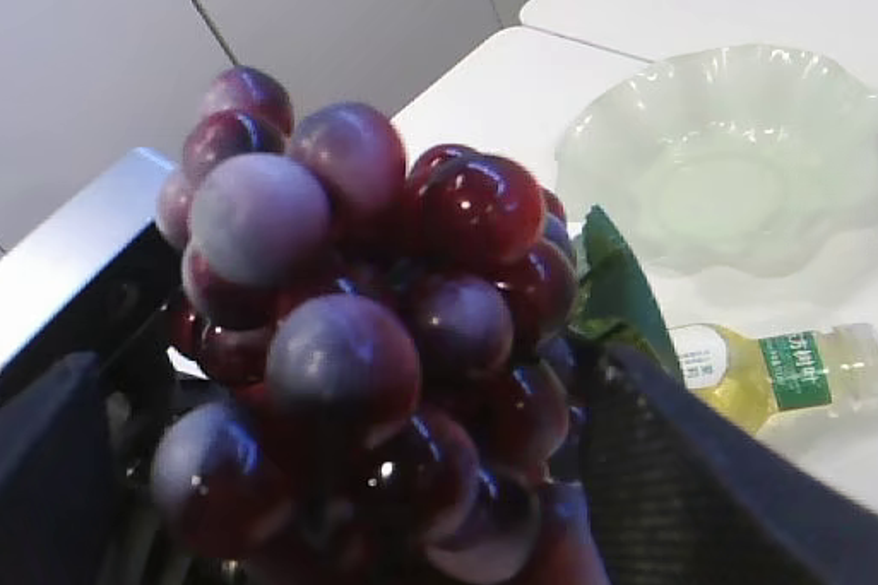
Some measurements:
[request] How far sideways must you move the gripper to be aligned with the bottle at (776,368) in inches?
[reply] 9.7 in right.
[request] How far must the end effector move forward until its tips are level with the bottle at (776,368) in inches?
[reply] 11.2 in.
